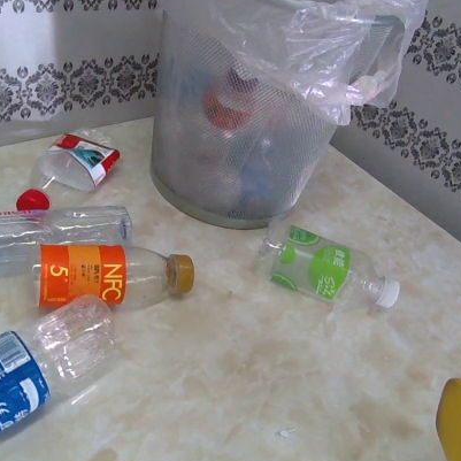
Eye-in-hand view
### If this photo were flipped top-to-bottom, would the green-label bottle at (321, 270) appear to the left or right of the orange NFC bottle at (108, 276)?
right

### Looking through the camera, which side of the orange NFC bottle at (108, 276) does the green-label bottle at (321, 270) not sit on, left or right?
left

